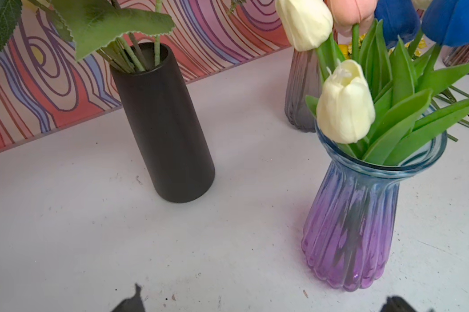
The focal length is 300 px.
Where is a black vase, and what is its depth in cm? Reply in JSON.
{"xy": [153, 92], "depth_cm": 33.3}
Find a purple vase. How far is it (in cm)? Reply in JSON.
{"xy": [348, 228], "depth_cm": 29.1}
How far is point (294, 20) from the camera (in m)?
0.20
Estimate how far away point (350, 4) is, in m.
0.21
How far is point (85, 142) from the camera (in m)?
0.56
